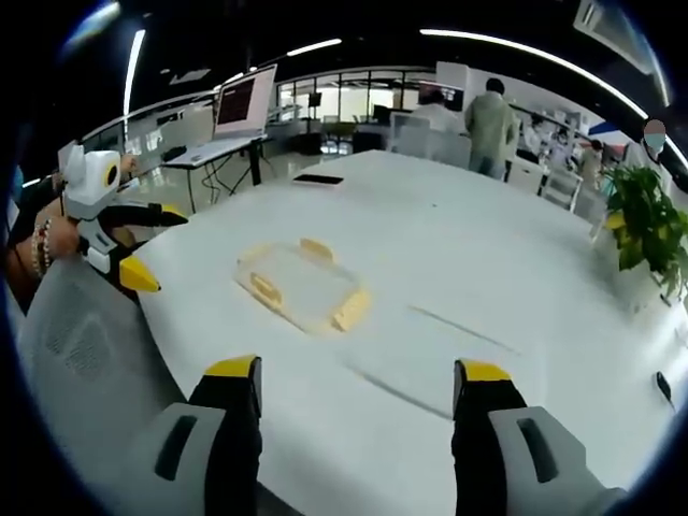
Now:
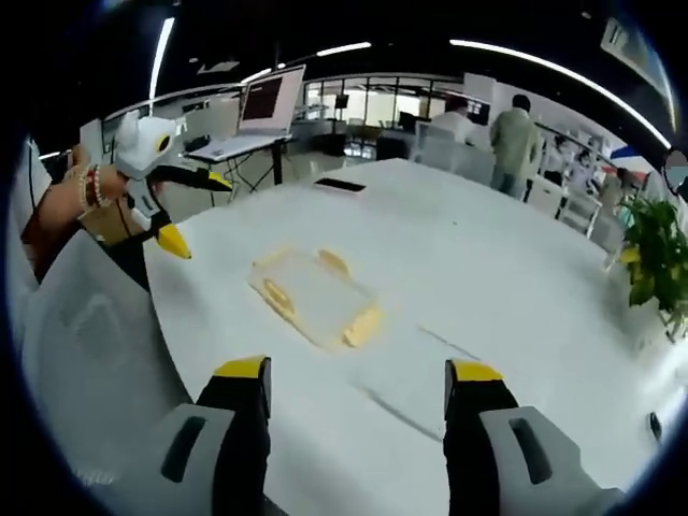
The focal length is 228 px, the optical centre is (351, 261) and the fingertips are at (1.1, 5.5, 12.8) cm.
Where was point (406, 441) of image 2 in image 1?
[406, 419]
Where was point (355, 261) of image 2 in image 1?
[338, 249]
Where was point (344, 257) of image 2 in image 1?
[328, 245]
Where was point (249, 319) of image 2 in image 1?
[237, 314]
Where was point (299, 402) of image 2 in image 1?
[290, 390]
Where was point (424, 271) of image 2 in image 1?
[408, 253]
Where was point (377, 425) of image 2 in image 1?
[374, 405]
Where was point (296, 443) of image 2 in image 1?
[287, 439]
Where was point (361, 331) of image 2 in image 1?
[349, 315]
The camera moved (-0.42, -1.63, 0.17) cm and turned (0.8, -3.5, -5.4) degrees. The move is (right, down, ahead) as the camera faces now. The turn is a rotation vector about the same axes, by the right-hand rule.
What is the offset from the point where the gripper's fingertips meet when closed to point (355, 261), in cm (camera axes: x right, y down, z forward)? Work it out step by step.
Same point in image 1: (338, 249)
Lens distortion: small
With the camera's turn undone = (338, 249) rotated by (-0.8, 3.5, 5.4) degrees = (353, 252)
Disparity in y = 252 − 261 = -9 px, too small to triangulate
Depth by eye ≈ 36.7 cm
Right of the camera = (x − centre x) × depth ÷ focal length = (355 − 351) × 36.7 ÷ 228 = 0.6 cm
Down from the camera = (y − centre y) × depth ÷ focal length = (261 − 261) × 36.7 ÷ 228 = 0.0 cm
Offset = (right, down, depth) − fingertips = (0.6, 0.0, 36.7) − (1.1, 5.5, 12.8) = (-0.5, -5.5, 23.9) cm
Would the fingertips close on that exact spot? no
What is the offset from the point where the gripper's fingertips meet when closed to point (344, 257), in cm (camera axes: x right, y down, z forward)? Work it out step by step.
Same point in image 1: (328, 245)
Lens distortion: small
With the camera's turn undone = (328, 245) rotated by (-0.8, 3.5, 5.4) degrees = (343, 247)
Disparity in y = 247 − 257 = -10 px
Pixels from centre = 247 − 261 = -14 px
Depth = (focal length × move down − pixels from centre × move ahead) ÷ disparity = (228 × (-1.63) − (-14) × 0.17) ÷ (-10) = (-371.64 − (-2.38)) ÷ (-10) = -369.26 ÷ (-10) = 36.9 cm
Right of the camera = (x − centre x) × depth ÷ focal length = (344 − 351) × 36.9 ÷ 228 = -1.1 cm
Down from the camera = (y − centre y) × depth ÷ focal length = (257 − 261) × 36.9 ÷ 228 = -0.6 cm
Offset = (right, down, depth) − fingertips = (-1.1, -0.6, 36.9) − (1.1, 5.5, 12.8) = (-2.2, -6.1, 24.1) cm
Would the fingertips close on that exact spot? no
